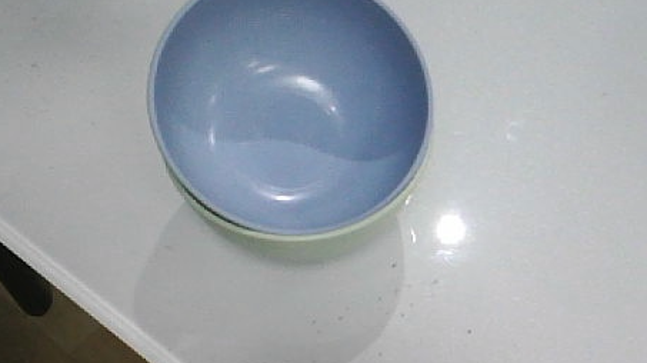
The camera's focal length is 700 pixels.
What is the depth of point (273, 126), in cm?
39.0
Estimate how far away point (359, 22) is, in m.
0.353
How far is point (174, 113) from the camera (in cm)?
34.7
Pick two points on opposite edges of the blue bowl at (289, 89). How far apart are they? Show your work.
True span: about 13.2 cm
Edge pixels: (149, 102), (429, 102)
Apparent span = 429 - 149 = 280 px
